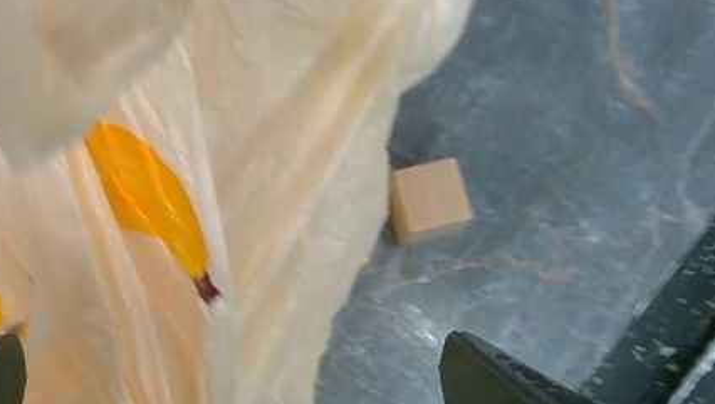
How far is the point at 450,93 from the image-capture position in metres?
0.384

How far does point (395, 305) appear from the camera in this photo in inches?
13.84

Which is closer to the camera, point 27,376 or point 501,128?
point 27,376

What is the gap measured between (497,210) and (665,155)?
8.7cm

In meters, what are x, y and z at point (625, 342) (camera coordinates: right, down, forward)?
(0.123, 0.067, 0.359)

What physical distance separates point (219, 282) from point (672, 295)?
28.7 centimetres

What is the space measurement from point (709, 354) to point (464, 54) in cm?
18.4

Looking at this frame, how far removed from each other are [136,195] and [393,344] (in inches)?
8.94

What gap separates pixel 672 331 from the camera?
366 millimetres

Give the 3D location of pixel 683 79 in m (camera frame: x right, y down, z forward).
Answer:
(0.159, -0.060, 0.396)

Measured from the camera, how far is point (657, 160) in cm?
38.3

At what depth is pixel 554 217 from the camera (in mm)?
370

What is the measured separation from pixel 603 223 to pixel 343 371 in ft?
0.473

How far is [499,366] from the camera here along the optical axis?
0.124 m

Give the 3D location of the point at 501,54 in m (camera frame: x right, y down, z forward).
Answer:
(0.070, -0.074, 0.392)

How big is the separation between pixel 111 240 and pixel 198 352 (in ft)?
0.094

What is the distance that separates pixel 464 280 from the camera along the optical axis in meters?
0.358

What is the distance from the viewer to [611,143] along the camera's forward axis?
0.383 meters

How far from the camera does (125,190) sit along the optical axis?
138 mm
